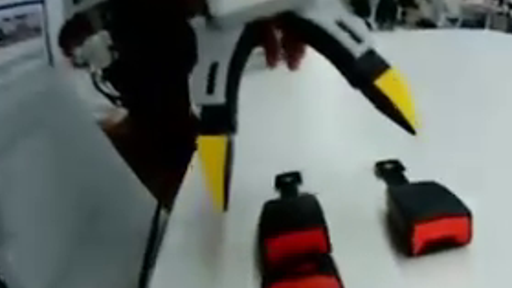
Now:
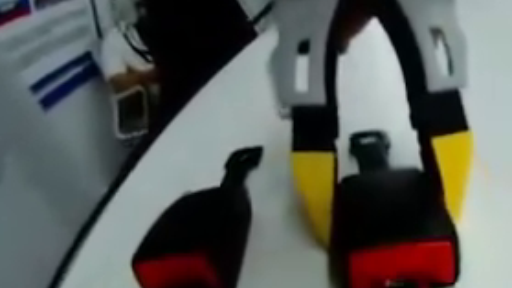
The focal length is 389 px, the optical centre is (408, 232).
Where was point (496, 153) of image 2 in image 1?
[469, 168]
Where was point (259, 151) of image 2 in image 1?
[300, 175]
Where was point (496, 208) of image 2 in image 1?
[478, 200]
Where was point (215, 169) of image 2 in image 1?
[267, 189]
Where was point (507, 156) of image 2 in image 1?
[477, 170]
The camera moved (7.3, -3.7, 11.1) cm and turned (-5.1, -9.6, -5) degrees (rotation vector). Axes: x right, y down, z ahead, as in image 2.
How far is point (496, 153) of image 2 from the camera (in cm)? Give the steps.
Same point in image 1: (469, 168)
Lens distortion: small
Corrected for the turn = (469, 168) rotated by (5.1, 9.6, 5) degrees = (547, 137)
Disparity in x = 547 - 496 = 51 px
Pixels from centre = 547 - 408 = 139 px
Depth = (focal length * move right - pixels from centre * move ahead) / disparity = (389 * 7.3 - 139 * 11.1) / 51 = (2839.7 - 1542.9) / 51 = 1296.8 / 51 = 25.4 cm
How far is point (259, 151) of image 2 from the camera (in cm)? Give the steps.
Same point in image 1: (300, 175)
Lens distortion: too large to triangulate
Depth by eye ≈ 27.1 cm
